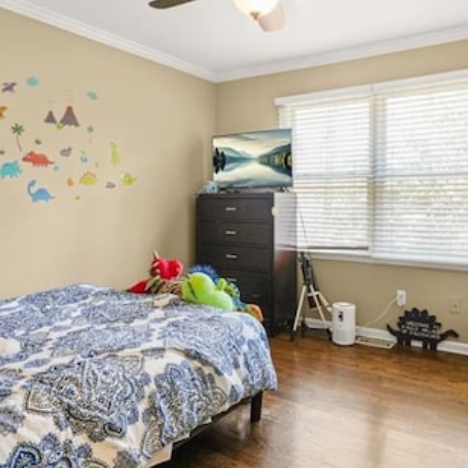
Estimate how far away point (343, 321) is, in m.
3.844
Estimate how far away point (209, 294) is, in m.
2.676
